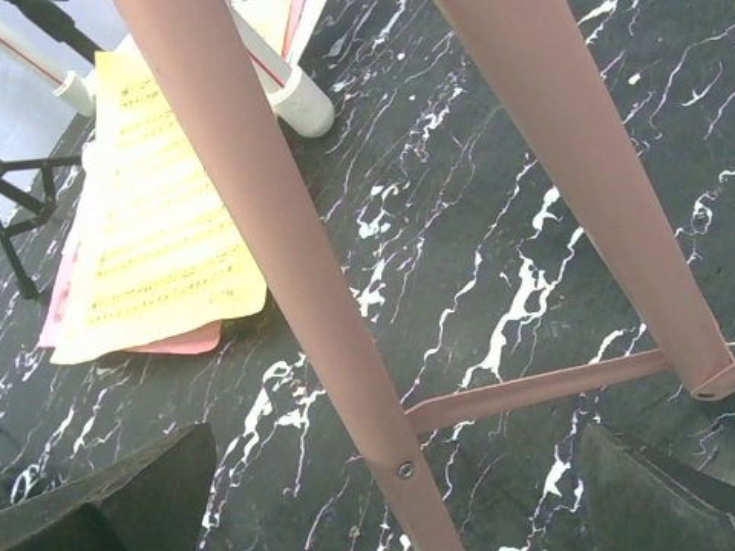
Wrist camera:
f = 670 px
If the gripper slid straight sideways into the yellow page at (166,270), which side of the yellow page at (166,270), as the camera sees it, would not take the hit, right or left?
left

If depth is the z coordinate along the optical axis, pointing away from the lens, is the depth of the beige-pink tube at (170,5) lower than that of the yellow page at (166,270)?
yes

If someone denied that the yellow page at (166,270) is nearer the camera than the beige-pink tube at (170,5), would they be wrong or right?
right

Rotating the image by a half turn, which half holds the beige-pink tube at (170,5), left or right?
right

